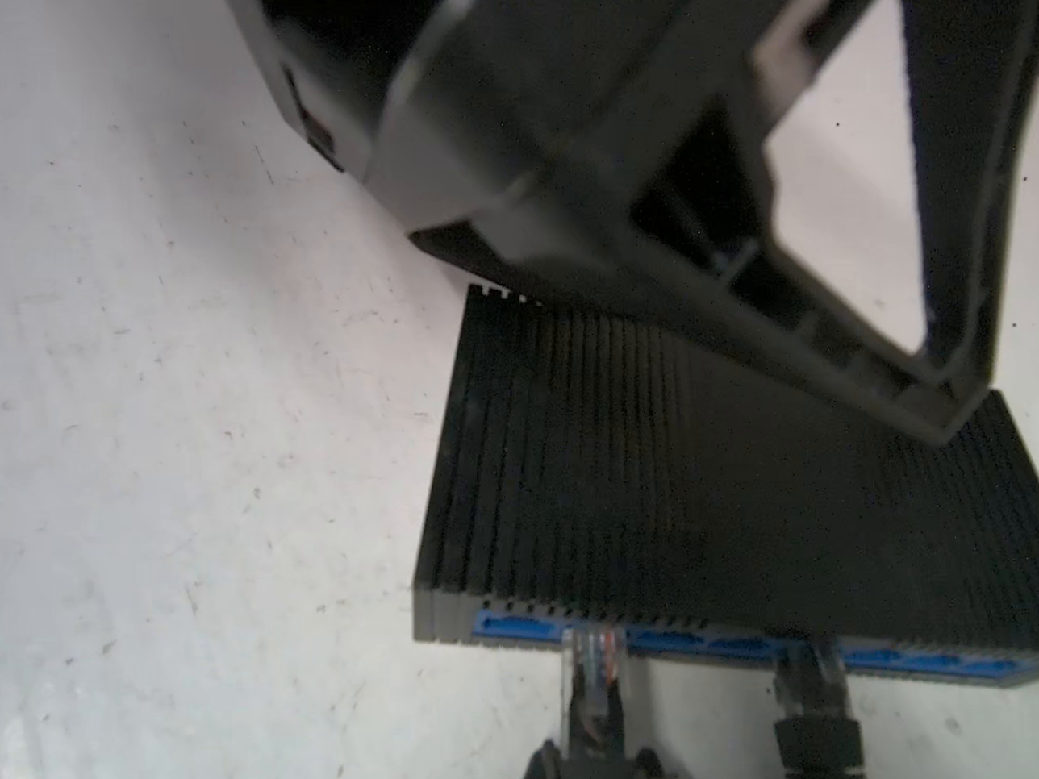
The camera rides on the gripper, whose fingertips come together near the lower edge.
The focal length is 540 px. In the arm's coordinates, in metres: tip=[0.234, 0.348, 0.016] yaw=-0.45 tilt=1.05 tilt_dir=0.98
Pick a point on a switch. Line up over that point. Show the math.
Switch: pixel (745, 508)
Going straight down, the gripper lands at: (588, 775)
Gap right in the picture ≈ 0.029 m
Gap up in the picture ≈ 0.044 m
Picture right, in the arm's axes = (cos(yaw), sin(yaw)) = (cos(-0.45), sin(-0.45)) = (0.900, -0.435)
Picture up, in the arm's axes = (-sin(yaw), cos(yaw)) = (0.435, 0.900)
Move = gap right × picture right + gap up × picture up = 0.029 × (0.900, -0.435) + 0.044 × (0.435, 0.900) = (0.045, 0.027) m
Target = tip + move = (0.234, 0.348) + (0.045, 0.027) = (0.279, 0.375) m
Length of the move = √(0.045² + 0.027²) = 0.052 m
Already lined up (within 0.02 m)? 0.052 ≥ 0.02, so no
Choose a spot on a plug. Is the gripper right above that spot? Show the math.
Plug: pixel (590, 685)
Going straight down, the gripper lands at: (588, 775)
Gap right in the picture ≈ -0.002 m
Gap up in the picture ≈ 0.013 m
Picture right, in the arm's axes = (cos(yaw), sin(yaw)) = (cos(-0.45), sin(-0.45)) = (0.900, -0.435)
Picture up, in the arm's axes = (-sin(yaw), cos(yaw)) = (0.435, 0.900)
Move = gap right × picture right + gap up × picture up = -0.002 × (0.900, -0.435) + 0.013 × (0.435, 0.900) = (0.004, 0.013) m
Target = tip + move = (0.234, 0.348) + (0.004, 0.013) = (0.238, 0.361) m
Length of the move = √(0.004² + 0.013²) = 0.014 m
Lined up (within 0.02 m)? 0.014 < 0.02, so yes
